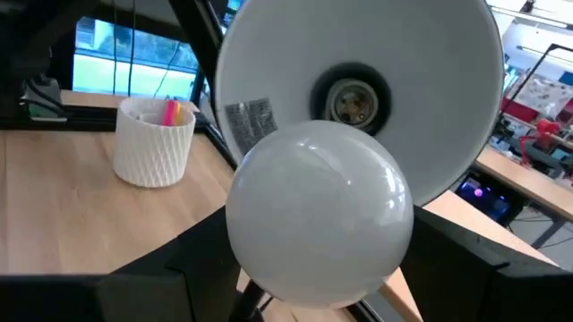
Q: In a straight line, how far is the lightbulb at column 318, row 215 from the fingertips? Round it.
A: 4 cm away.
